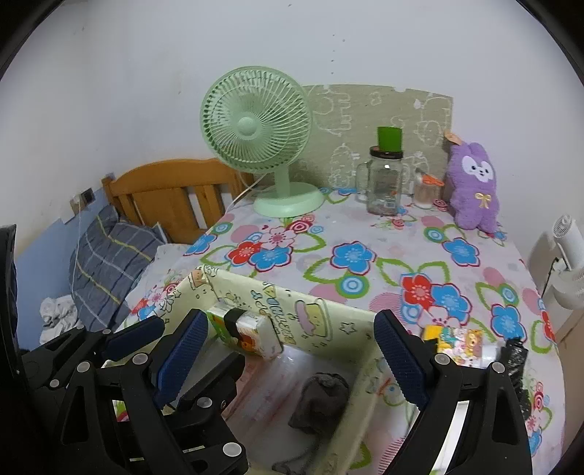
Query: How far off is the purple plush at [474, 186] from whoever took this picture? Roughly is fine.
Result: 345 millimetres
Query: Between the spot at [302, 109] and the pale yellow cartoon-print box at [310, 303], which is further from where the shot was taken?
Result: The spot at [302, 109]
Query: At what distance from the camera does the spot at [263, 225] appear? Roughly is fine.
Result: 470 millimetres
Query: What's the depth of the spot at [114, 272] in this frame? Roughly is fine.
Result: 672 millimetres
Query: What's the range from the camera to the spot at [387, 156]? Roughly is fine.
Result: 374 millimetres
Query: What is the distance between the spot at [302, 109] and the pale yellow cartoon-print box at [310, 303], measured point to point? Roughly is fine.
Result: 316 millimetres
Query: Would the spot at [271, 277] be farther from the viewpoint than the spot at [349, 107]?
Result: No
